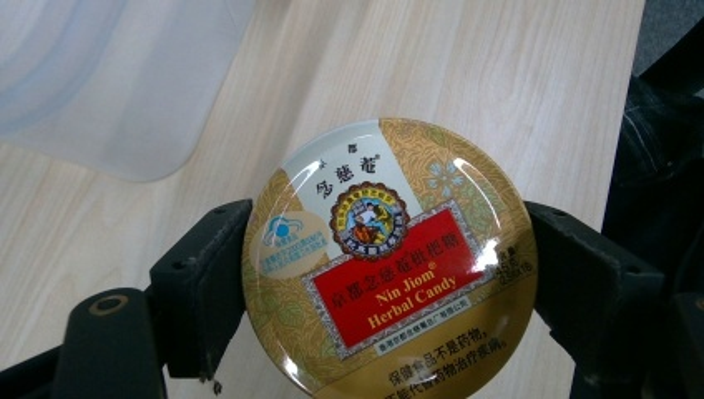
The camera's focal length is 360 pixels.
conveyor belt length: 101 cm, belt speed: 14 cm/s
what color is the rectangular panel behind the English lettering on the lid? Red
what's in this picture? A black gripper is holding a round, shiny tin with Chinese and English text over a light wood-grain surface, with a translucent plastic container at the upper left.
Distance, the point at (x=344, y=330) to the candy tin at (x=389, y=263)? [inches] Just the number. 0.7
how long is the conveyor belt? 101 cm
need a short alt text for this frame Round tin held between black gripper jaws above a wood-grain table.
